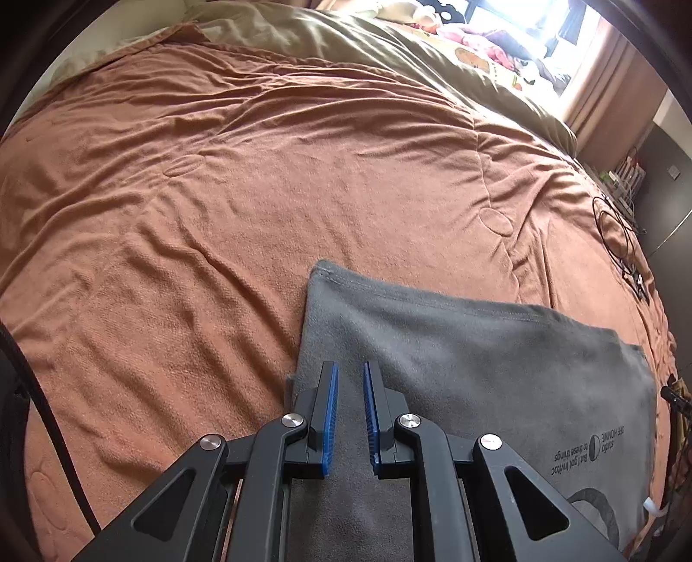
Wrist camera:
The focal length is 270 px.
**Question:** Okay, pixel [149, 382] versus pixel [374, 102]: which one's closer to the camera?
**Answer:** Pixel [149, 382].

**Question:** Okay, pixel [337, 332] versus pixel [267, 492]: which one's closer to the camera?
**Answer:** Pixel [267, 492].

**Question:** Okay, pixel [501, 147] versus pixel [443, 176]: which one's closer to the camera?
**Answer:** Pixel [443, 176].

